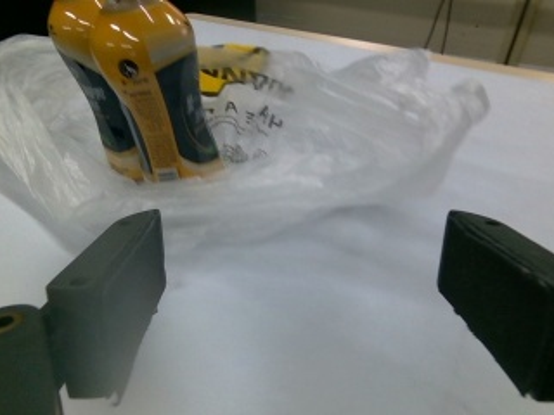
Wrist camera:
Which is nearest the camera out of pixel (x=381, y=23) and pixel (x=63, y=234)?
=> pixel (x=63, y=234)
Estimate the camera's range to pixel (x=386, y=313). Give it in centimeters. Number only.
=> 21.0
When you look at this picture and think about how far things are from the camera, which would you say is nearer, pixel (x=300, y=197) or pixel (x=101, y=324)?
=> pixel (x=101, y=324)
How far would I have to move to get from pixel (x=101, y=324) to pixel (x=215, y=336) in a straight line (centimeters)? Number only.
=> 14.9
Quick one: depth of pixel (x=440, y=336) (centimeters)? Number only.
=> 19.8
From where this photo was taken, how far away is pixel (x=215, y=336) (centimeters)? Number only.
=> 20.7
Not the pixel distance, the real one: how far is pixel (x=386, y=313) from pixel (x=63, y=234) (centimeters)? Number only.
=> 23.3
